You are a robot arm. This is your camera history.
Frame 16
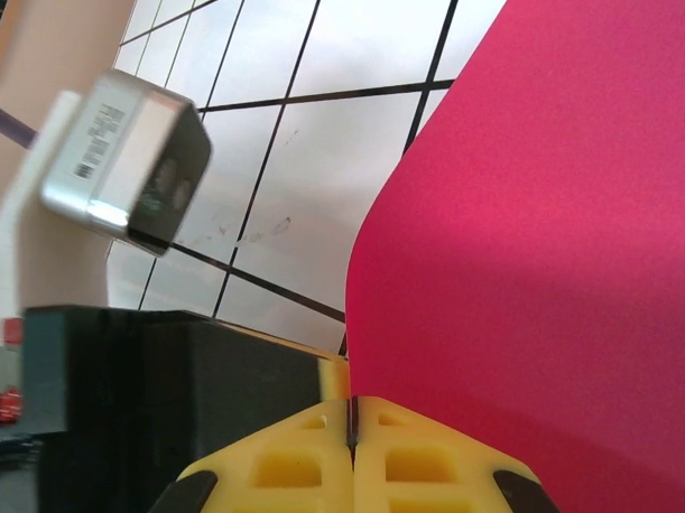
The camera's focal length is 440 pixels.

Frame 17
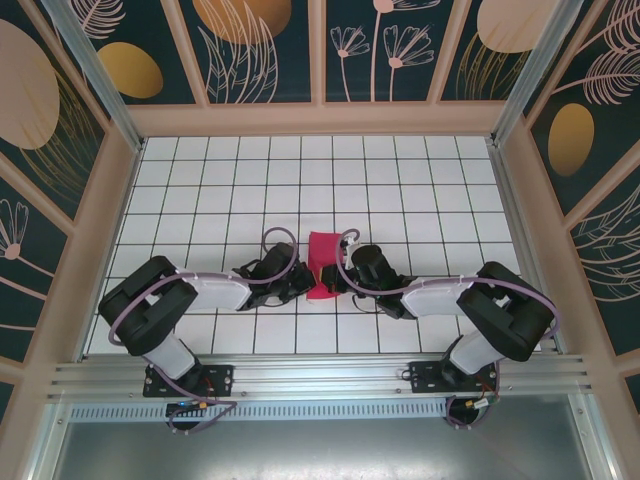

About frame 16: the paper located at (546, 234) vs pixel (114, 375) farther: the paper located at (546, 234)
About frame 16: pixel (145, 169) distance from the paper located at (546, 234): 11.4 cm
